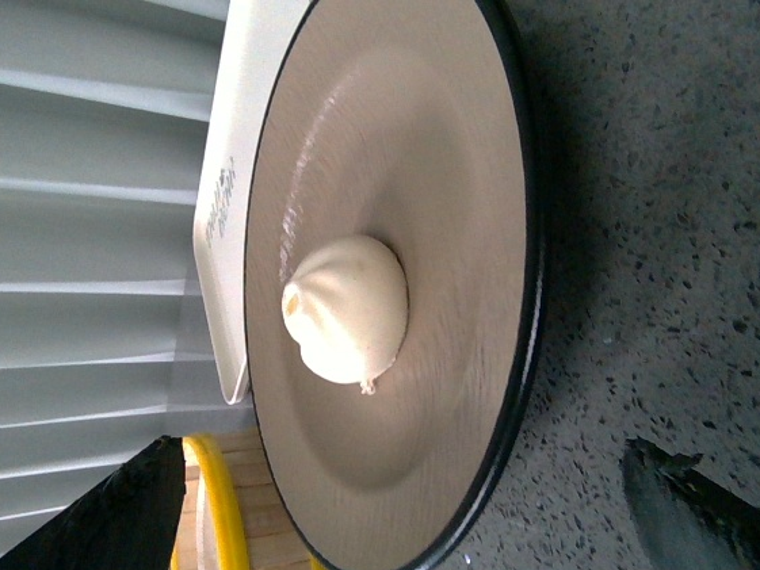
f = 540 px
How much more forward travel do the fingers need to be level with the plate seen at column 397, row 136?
about 14.2 centimeters
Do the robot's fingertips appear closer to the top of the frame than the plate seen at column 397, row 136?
no
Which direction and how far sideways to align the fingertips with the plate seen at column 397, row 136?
1.1 centimeters to the right
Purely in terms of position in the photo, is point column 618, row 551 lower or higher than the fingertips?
lower
